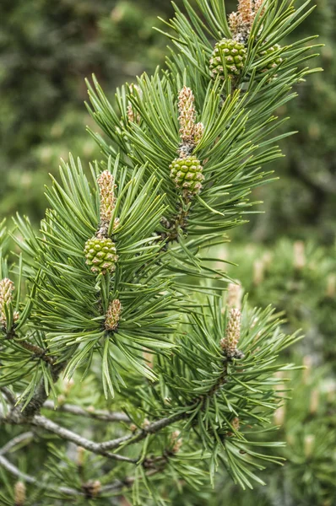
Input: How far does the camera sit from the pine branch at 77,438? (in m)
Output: 0.668
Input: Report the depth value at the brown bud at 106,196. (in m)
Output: 0.552
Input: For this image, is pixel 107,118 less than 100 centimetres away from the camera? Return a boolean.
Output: True
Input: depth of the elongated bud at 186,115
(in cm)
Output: 57.5
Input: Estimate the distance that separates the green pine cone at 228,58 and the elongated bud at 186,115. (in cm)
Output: 5.8
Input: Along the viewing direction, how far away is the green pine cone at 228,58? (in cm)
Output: 59.9
